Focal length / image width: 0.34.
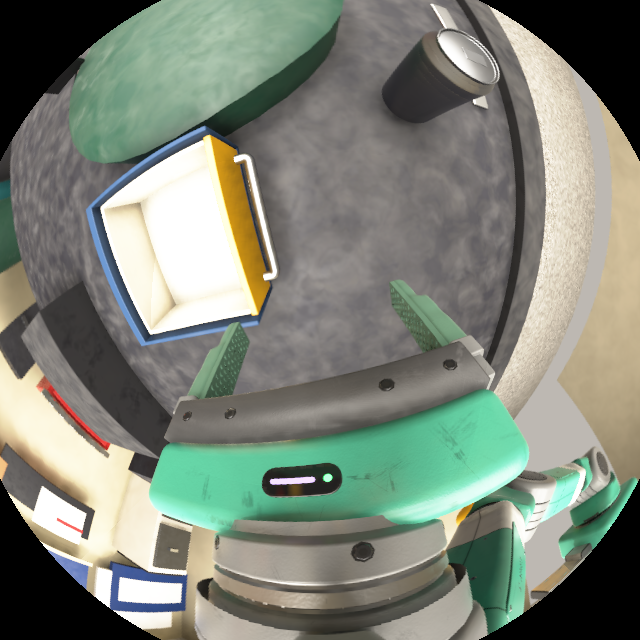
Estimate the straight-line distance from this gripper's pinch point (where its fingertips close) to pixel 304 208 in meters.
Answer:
0.17

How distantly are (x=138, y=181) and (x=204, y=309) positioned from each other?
18.3 cm

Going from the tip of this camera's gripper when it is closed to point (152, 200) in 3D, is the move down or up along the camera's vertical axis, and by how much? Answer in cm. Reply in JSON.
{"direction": "up", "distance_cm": 16.8}

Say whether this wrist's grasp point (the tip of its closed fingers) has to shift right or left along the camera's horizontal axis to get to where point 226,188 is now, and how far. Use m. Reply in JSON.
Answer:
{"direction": "left", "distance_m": 0.087}

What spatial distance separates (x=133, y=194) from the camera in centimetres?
16.2

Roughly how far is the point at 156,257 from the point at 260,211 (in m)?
0.20

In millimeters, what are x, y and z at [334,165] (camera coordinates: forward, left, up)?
(221, -18, 193)

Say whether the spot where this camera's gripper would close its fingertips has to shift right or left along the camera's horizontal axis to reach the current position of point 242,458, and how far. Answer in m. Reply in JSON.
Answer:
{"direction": "left", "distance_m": 0.017}

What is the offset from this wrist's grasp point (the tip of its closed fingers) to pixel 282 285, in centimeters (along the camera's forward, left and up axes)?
(15.3, 5.1, 4.5)

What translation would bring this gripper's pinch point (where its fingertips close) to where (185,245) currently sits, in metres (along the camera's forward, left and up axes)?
(0.100, 0.188, 0.101)

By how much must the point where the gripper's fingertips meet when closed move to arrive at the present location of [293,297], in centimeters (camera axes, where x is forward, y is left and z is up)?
(16.4, 3.6, 2.9)

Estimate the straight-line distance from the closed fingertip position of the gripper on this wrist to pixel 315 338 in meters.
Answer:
0.21

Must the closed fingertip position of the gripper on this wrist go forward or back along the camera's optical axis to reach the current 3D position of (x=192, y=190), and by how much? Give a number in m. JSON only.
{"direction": "forward", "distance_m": 0.061}

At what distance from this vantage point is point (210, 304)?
0.26 meters

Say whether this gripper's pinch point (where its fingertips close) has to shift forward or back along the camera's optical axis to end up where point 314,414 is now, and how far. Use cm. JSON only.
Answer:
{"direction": "back", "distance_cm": 9.7}

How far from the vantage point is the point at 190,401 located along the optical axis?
0.07m

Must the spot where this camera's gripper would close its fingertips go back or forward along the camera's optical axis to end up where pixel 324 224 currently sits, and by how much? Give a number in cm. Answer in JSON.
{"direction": "forward", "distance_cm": 11.0}

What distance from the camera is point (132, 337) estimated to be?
342mm

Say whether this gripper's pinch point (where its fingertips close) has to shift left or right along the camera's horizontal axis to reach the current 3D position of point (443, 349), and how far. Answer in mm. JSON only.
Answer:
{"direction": "right", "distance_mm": 44}

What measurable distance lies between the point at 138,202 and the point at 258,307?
0.846ft
